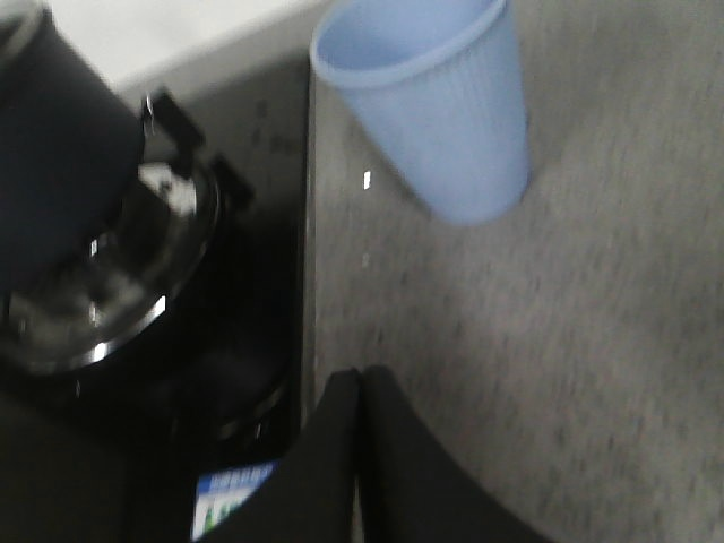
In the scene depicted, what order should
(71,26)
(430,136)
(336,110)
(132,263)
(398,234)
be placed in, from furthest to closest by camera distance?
(71,26) → (336,110) → (132,263) → (398,234) → (430,136)

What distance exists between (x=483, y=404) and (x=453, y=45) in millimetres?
137

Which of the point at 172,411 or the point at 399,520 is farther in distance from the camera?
the point at 172,411

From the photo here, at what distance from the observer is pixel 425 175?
25.3 cm

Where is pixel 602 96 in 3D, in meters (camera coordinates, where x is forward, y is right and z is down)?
(0.295, 0.125, -0.086)

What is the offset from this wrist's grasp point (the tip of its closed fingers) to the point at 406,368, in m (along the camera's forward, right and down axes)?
(0.130, 0.017, 0.017)

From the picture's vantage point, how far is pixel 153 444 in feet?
0.889

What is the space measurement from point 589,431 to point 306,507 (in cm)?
16.4

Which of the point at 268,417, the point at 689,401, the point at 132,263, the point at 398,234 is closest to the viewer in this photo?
the point at 689,401

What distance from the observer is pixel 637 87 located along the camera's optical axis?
0.946 ft

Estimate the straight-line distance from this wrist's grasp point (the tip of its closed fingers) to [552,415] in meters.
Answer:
0.120

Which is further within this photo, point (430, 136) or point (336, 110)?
point (336, 110)

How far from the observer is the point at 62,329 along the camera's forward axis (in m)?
0.343

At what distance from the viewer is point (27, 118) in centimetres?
25.7

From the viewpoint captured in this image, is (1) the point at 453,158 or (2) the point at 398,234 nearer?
(1) the point at 453,158

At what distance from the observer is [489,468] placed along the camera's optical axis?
0.686ft

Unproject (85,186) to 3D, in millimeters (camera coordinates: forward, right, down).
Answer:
(284, -143, -38)

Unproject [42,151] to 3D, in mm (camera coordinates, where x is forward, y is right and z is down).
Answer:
(265, -154, -52)

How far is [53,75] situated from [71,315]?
14.6cm

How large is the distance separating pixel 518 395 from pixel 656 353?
0.053 meters

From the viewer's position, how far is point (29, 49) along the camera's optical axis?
0.260 meters

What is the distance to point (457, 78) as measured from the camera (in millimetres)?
202

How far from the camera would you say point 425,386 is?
239 millimetres

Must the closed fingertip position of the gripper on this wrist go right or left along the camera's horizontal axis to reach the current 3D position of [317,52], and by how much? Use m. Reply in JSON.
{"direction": "left", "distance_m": 0.021}

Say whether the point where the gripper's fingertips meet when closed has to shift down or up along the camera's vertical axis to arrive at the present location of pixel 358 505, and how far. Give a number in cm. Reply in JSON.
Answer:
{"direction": "down", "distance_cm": 3.9}

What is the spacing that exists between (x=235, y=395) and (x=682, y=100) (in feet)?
0.852

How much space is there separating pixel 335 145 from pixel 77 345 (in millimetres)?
201
